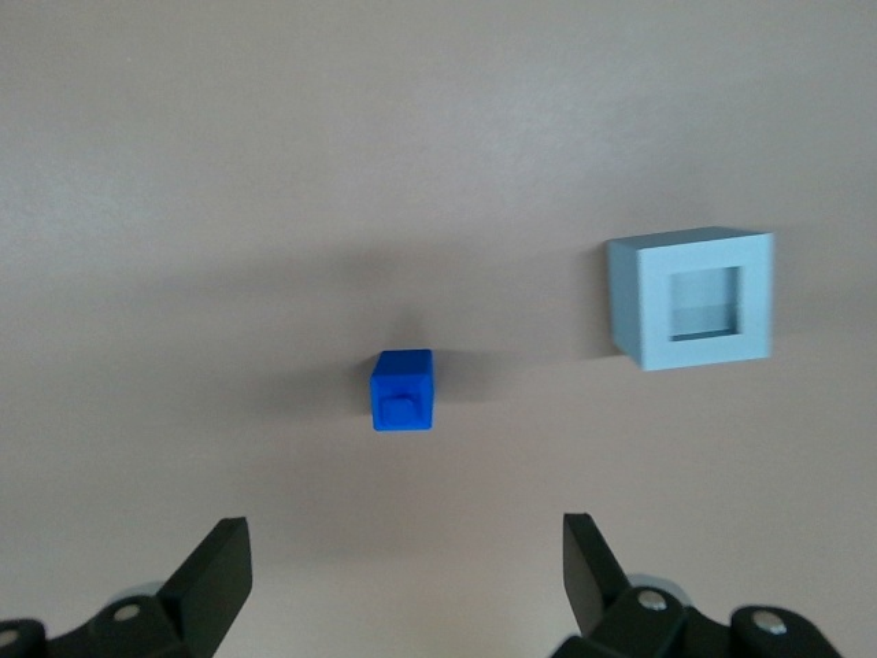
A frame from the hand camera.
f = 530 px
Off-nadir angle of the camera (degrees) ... 14
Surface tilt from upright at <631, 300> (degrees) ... 1
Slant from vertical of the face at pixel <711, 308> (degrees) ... 86
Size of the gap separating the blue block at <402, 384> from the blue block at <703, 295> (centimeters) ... 15.0
